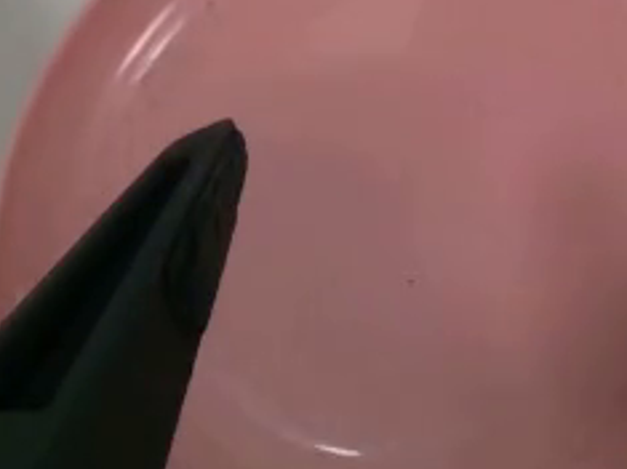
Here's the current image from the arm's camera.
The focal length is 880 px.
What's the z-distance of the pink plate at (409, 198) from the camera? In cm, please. The camera is 17.9 cm from the pink plate at (409, 198).
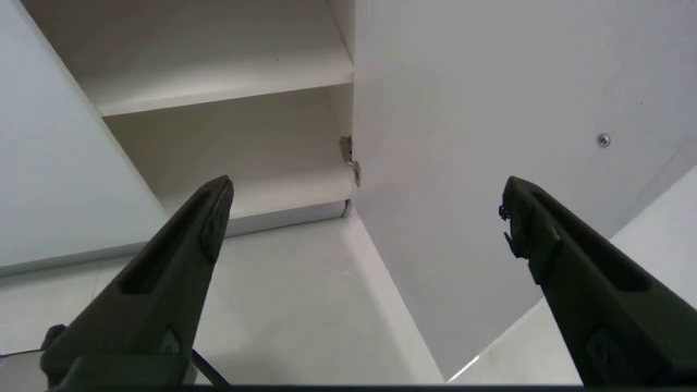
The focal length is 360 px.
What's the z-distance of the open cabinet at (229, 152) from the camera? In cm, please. The camera is 77.3 cm from the open cabinet at (229, 152).
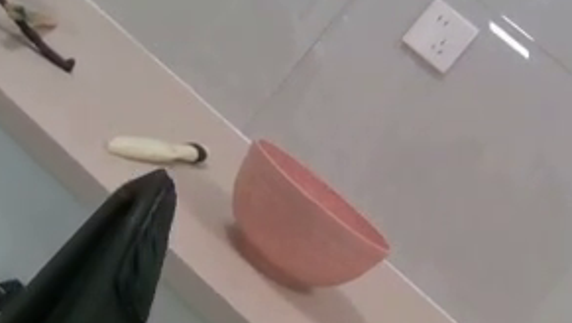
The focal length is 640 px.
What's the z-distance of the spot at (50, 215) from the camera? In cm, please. The camera is 44.1 cm from the spot at (50, 215).
